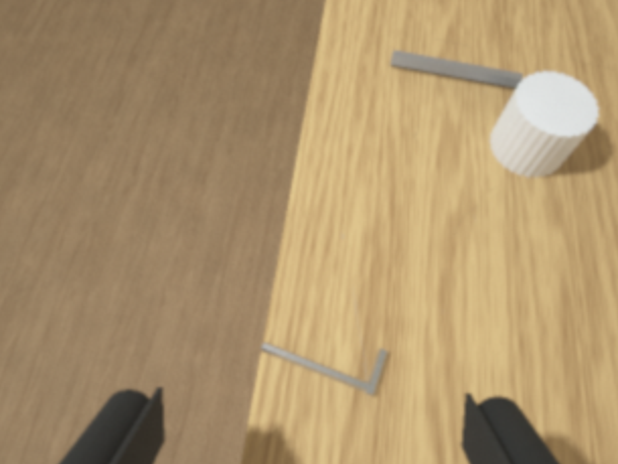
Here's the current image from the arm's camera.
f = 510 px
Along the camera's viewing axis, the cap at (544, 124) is 18 cm out.
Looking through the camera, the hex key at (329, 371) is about 17 cm away.
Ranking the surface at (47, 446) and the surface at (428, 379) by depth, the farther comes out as the surface at (47, 446).
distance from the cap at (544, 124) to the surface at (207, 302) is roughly 82 cm
